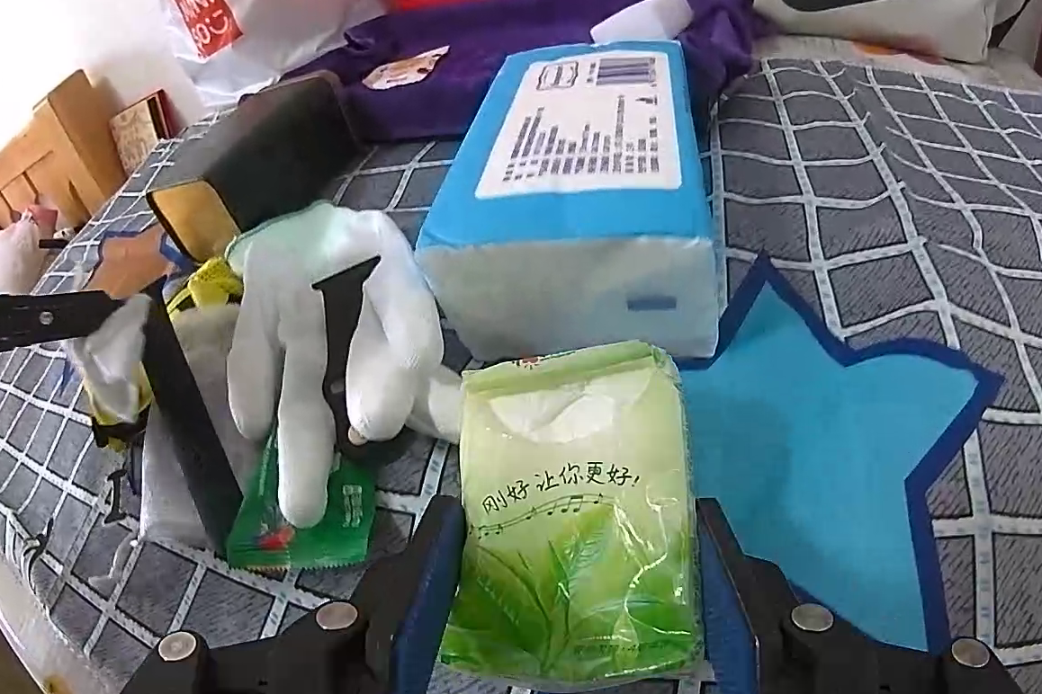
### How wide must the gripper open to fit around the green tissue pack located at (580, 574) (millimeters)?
46 mm.

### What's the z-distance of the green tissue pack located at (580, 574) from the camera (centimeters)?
10.4 cm.

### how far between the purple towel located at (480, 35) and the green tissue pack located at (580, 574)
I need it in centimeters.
47.2 cm.

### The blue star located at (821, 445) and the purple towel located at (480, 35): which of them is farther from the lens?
The purple towel.

